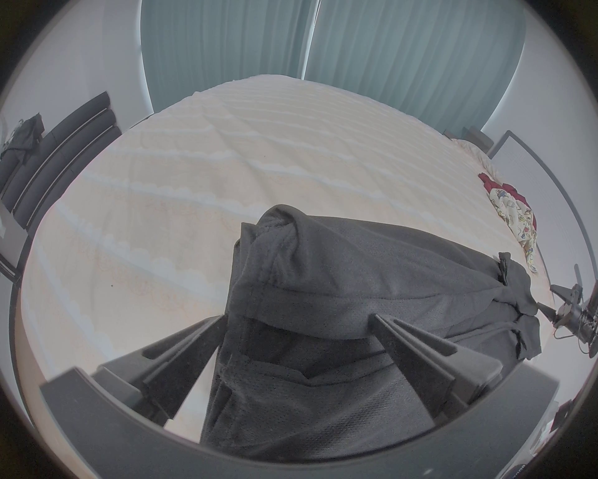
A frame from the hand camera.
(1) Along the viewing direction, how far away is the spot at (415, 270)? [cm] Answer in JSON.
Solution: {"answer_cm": 11.7}
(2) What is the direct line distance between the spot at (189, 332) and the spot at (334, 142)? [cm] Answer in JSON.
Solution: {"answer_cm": 31.1}
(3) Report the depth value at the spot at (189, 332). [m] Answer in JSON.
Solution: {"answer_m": 0.061}
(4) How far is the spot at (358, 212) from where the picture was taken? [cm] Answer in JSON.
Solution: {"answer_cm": 16.9}
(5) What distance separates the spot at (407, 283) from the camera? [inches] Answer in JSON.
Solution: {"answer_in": 4.3}
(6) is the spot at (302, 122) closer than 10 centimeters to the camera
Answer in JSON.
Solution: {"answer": false}
